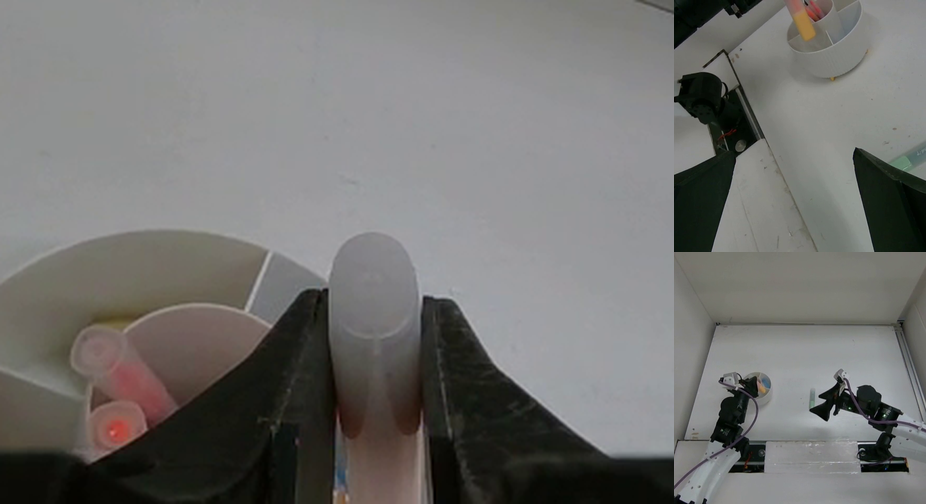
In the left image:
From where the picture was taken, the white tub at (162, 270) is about 283 mm away.
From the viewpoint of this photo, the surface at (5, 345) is 267 mm away.
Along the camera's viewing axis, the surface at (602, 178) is 515 mm out.
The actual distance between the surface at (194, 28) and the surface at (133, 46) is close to 40 mm.
